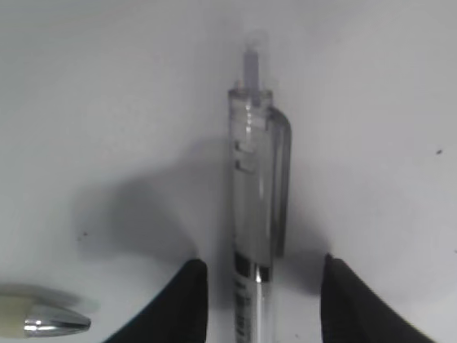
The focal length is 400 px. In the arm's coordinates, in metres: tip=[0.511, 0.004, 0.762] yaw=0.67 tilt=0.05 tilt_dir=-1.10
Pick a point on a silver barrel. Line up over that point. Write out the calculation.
Silver barrel: at (256, 245)
Going straight down, the gripper lands at: (265, 287)
Offset right in the picture: about -0.002 m
Offset up in the picture: about 0.018 m
Picture right, in the arm's axes = (cos(yaw), sin(yaw)) = (cos(0.67), sin(0.67)) = (0.784, 0.621)
Picture up, in the arm's axes = (-sin(yaw), cos(yaw)) = (-0.621, 0.784)
Move = offset right * picture right + offset up * picture up = -0.002 * (0.784, 0.621) + 0.018 * (-0.621, 0.784) = (-0.013, 0.013) m
Goal = tip + move = (0.511, 0.004) + (-0.013, 0.013) = (0.498, 0.017) m
Length of the move = sqrt((-0.013)^2 + 0.013^2) = 0.018 m
Lined up already (within 0.02 m)? 0.018 < 0.02, so yes
